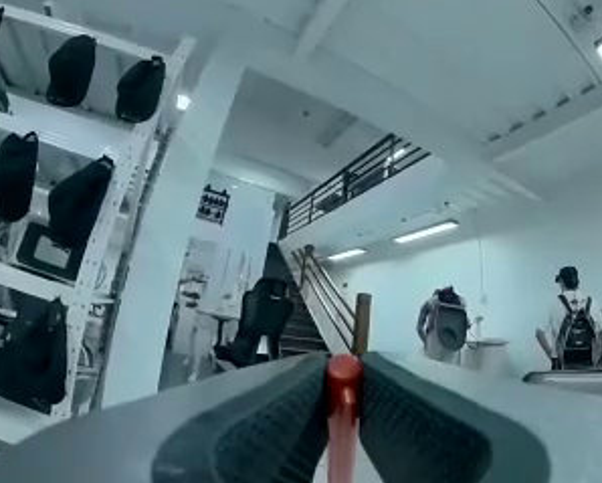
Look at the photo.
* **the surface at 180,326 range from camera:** 468 cm
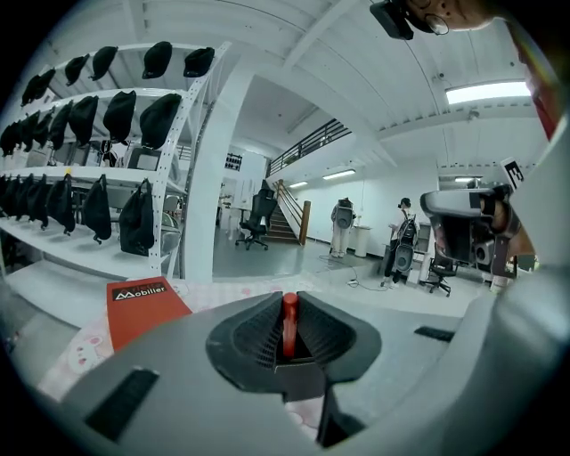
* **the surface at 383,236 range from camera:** 296 cm
